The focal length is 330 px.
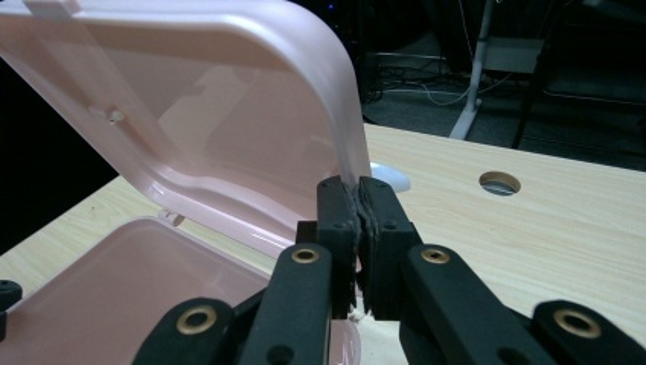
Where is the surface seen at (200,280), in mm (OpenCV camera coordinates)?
(-107, 86, 289)

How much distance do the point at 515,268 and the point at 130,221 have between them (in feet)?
1.19

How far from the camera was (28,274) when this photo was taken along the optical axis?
412 millimetres

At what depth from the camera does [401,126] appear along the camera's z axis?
5.499 ft

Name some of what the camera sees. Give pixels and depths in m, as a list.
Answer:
- lid [214, 114]: 0.189 m

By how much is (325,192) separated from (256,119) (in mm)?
87

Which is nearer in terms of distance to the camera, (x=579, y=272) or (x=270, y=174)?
(x=270, y=174)

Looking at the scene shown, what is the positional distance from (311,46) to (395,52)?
2297mm

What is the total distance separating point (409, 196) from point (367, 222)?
36.2 cm

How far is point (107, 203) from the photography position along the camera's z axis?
1.644 feet

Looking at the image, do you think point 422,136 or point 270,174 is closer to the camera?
point 270,174

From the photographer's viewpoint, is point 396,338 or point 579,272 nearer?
point 396,338

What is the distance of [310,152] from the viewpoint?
0.553ft

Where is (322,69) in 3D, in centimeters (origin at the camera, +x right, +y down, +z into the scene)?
(0.0, -3.1, 9.0)

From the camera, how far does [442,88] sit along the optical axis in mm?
1917

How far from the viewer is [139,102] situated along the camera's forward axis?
0.22 meters

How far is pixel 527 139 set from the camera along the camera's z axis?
4.841 feet

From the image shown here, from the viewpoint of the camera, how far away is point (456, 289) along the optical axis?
6.0 cm
